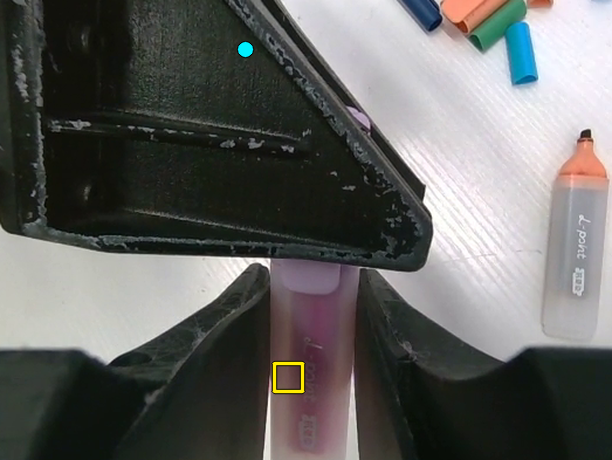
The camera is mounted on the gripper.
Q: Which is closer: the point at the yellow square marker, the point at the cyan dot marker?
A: point at the cyan dot marker
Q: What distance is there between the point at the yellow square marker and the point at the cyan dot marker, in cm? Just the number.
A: 8.5
